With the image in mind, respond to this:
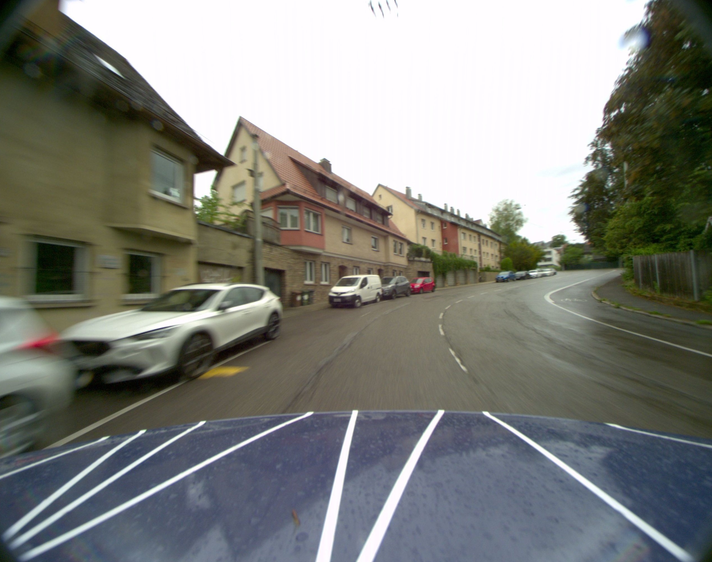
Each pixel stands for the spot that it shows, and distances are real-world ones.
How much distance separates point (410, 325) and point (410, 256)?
1941 cm

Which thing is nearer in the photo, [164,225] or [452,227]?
[164,225]

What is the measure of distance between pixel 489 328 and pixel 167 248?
10367 millimetres

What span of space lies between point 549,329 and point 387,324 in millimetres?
5146

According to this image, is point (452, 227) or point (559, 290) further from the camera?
point (452, 227)

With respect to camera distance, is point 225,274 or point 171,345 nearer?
point 171,345

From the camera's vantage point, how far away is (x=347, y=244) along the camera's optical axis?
19.5 m

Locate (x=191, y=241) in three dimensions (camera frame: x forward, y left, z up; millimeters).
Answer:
(7954, 5151, 1240)

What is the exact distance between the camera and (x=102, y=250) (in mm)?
6164

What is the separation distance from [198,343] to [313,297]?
37.3ft

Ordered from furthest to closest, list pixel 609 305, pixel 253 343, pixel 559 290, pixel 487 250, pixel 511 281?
1. pixel 487 250
2. pixel 511 281
3. pixel 559 290
4. pixel 609 305
5. pixel 253 343

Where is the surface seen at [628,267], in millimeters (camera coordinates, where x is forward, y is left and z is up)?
(15725, -16851, 866)

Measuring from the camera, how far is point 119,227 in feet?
20.8

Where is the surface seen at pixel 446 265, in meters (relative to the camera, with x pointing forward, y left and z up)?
(31.51, -11.27, 1.92)

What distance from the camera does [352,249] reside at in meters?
20.2

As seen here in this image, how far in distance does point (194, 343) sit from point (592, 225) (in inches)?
1403

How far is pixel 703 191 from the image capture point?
764 cm

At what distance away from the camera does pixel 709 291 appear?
8.68 metres

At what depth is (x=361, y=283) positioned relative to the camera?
14.6 metres

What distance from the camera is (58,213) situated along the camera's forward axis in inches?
214

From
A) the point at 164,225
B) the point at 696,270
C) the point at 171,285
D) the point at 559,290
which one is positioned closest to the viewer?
the point at 164,225

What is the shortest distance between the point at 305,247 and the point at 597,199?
113 feet

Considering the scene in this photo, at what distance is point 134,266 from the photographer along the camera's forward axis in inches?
329
